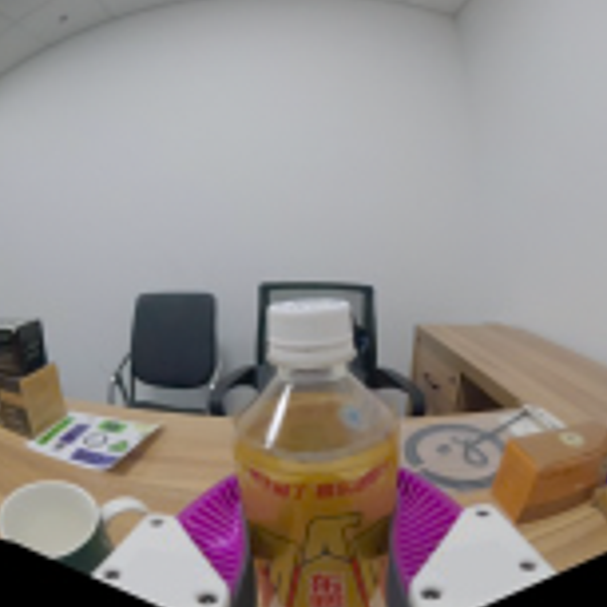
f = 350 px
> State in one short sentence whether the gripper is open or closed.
The gripper is closed around a bottle.
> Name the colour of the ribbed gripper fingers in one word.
Purple
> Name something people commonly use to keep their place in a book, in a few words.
A bookmark
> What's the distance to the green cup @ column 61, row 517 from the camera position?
Somewhere near 0.165 metres.
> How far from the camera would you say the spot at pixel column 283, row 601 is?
That's 0.090 metres.
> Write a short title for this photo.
Gripping a drink at a desk
